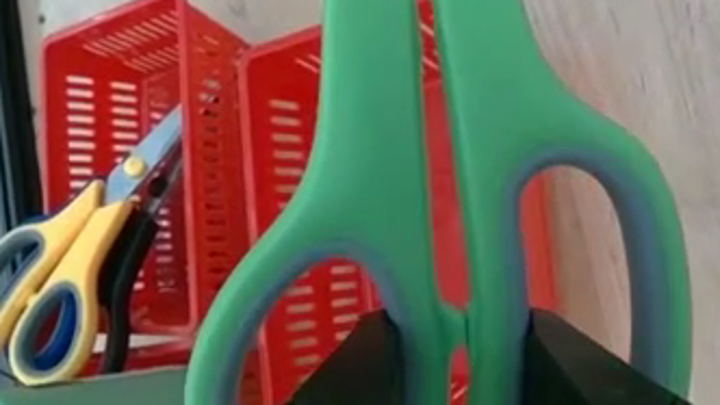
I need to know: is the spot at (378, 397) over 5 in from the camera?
Nope
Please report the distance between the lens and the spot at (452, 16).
The depth is 9.5 cm.
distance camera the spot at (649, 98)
The camera is 24.3 cm from the spot at (649, 98).
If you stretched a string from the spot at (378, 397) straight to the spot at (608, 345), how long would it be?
About 19.8 cm.
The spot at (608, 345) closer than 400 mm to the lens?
Yep
